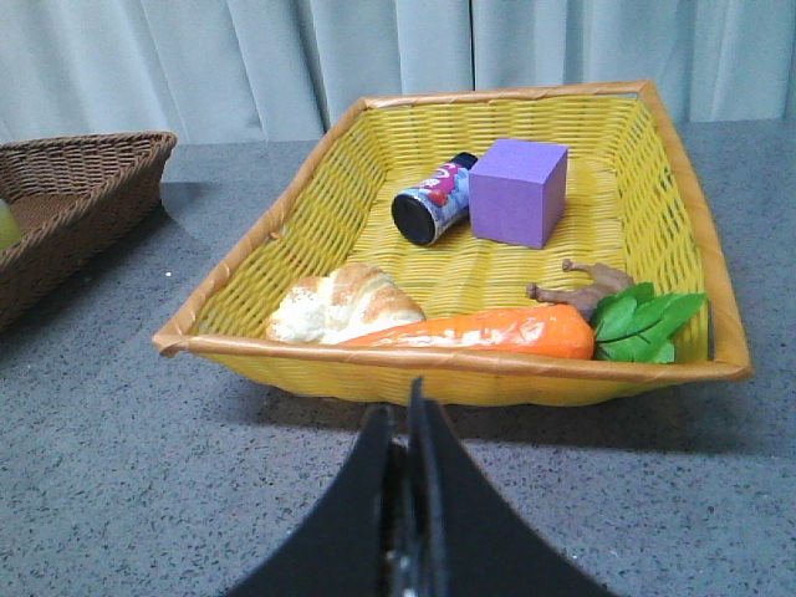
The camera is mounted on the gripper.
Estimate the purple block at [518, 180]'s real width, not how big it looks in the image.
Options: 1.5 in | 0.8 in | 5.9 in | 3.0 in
3.0 in
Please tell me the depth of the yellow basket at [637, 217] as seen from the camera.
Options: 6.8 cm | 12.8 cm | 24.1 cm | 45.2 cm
45.2 cm
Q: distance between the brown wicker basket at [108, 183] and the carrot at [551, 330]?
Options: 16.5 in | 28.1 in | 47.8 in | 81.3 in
16.5 in
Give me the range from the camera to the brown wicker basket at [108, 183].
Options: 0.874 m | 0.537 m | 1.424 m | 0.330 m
0.537 m
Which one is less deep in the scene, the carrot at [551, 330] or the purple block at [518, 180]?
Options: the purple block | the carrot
the carrot
